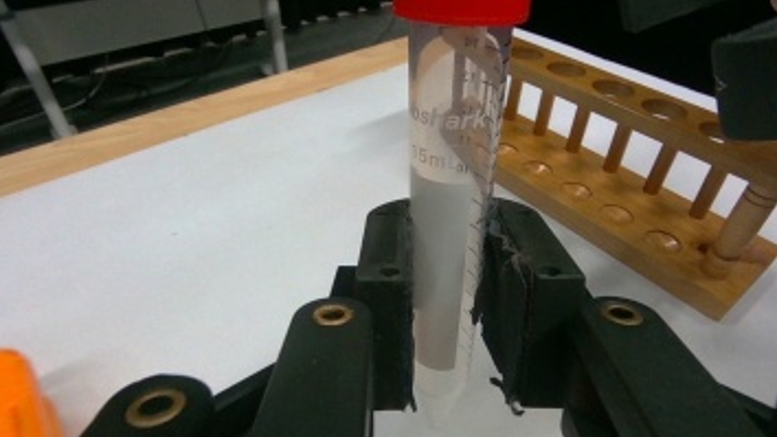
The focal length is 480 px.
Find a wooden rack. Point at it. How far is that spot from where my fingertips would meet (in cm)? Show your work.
Where the fingertips would meet: pixel (444, 256), depth ~ 11.4 cm
Wooden rack: pixel (699, 251), depth ~ 26.8 cm
Ahead = object depth - fingertip depth = 26.8 - 11.4 = 15.4 cm
Right of the fingertips ~ 15.7 cm
Down from the fingertips ~ 0.7 cm
Distance = sqrt(ahead**2 + right**2 + down**2) = sqrt(15.4**2 + 15.7**2 + 0.7**2) = 22.0 cm
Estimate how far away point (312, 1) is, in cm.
220.6
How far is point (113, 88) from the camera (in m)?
1.767
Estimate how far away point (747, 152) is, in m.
0.209
